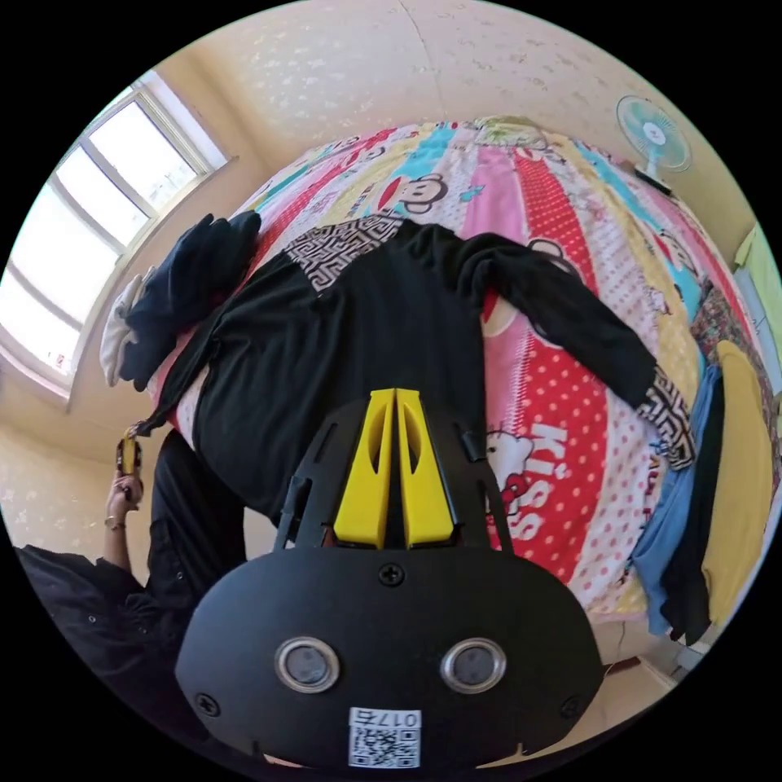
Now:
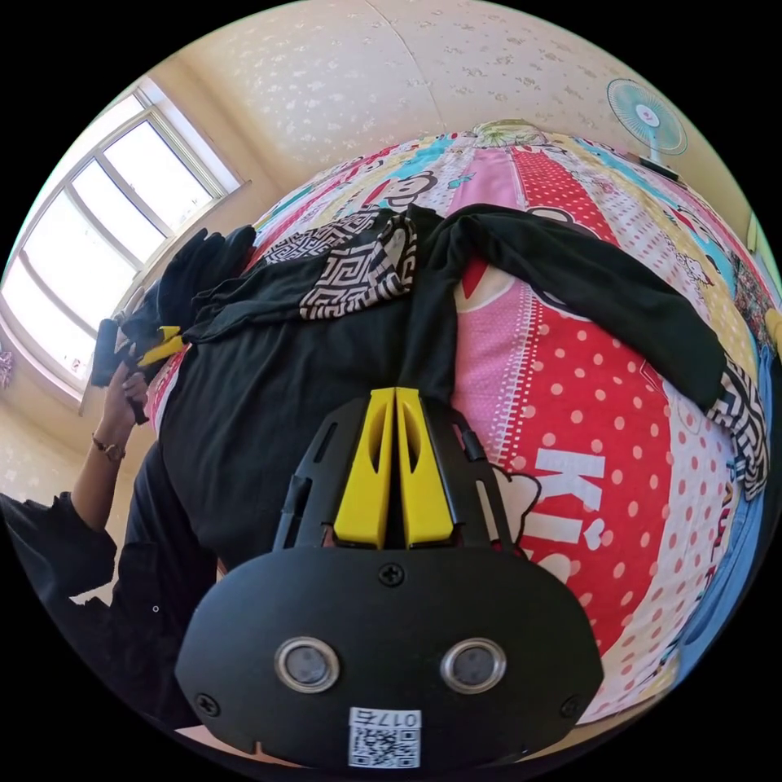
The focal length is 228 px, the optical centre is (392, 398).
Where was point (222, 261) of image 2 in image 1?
[234, 251]
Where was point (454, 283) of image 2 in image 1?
[477, 313]
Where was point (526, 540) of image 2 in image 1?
[523, 473]
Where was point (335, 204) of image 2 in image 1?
[346, 198]
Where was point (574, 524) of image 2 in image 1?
[547, 466]
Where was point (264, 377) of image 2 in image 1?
[328, 375]
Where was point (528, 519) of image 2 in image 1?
[523, 462]
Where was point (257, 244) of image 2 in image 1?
[262, 231]
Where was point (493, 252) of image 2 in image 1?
[505, 289]
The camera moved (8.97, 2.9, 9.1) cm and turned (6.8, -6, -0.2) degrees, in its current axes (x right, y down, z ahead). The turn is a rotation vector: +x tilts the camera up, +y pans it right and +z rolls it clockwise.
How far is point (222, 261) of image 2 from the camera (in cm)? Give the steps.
Same point in image 1: (234, 251)
Lens distortion: too large to triangulate
Estimated depth ≈ 47.9 cm
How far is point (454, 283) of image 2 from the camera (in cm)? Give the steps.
Same point in image 1: (477, 313)
Lens distortion: too large to triangulate
Estimated depth ≈ 20.4 cm
